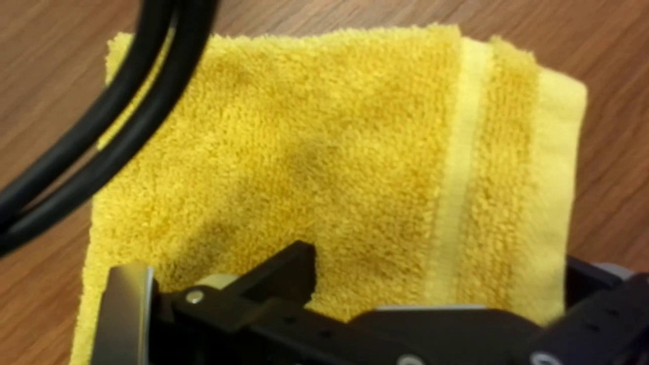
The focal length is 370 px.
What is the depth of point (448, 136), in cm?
13.4
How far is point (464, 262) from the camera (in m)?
0.132
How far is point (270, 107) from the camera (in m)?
0.146
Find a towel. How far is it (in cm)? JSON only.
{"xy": [329, 127], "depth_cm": 14.1}
